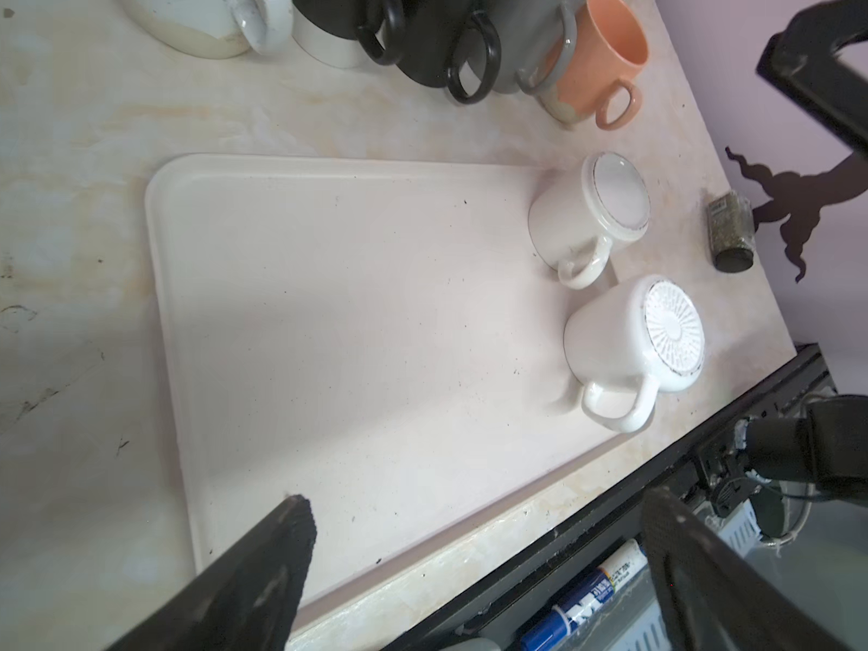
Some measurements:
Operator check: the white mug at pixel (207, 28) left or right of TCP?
Left!
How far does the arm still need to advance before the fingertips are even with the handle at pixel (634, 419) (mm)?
141 millimetres more.
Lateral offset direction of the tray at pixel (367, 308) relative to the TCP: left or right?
It's left for the tray at pixel (367, 308).
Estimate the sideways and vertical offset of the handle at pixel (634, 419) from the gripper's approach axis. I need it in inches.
The gripper should go 4.6 inches right and 3.8 inches down.
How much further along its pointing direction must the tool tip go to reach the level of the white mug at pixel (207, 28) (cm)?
23.2 centimetres.
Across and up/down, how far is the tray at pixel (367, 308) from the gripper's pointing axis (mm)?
The alignment correction needed for the tray at pixel (367, 308) in the gripper frame is 77 millimetres left and 31 millimetres down.
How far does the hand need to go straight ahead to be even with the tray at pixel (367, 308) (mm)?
179 millimetres.
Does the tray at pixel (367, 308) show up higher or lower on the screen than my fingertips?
In the 2D image, the tray at pixel (367, 308) appears higher than the fingertips.
